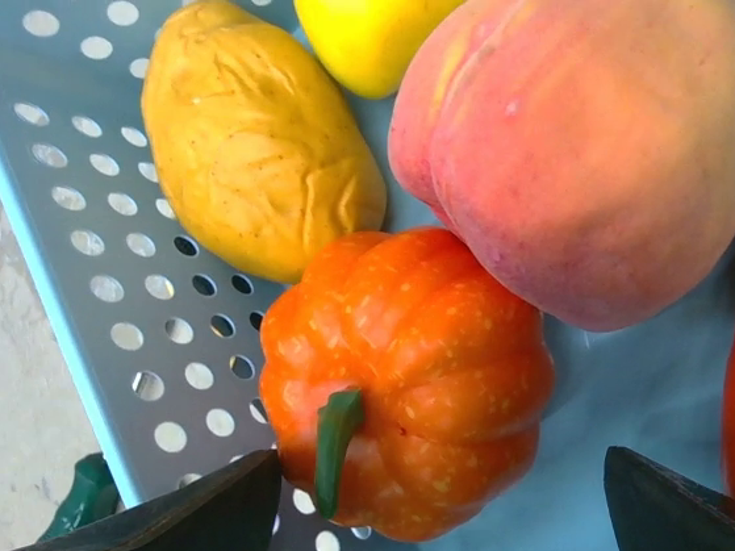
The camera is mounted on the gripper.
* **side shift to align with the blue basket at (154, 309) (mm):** left: 80
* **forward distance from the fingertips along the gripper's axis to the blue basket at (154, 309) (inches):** 1.5
